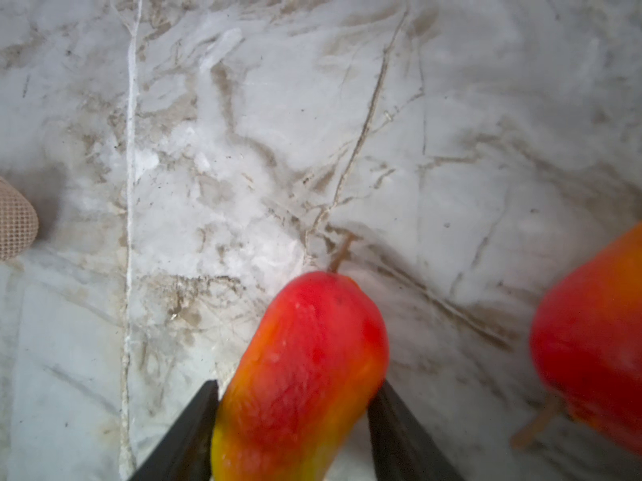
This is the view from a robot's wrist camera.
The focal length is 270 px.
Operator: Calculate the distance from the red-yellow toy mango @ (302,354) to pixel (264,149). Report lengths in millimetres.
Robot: About 93 mm
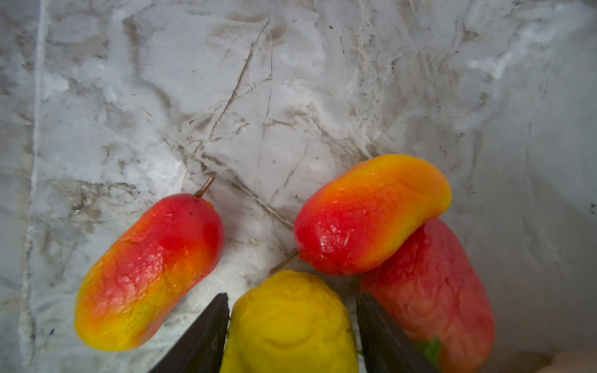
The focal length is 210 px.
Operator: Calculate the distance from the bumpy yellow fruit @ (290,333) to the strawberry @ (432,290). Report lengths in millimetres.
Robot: About 63 mm
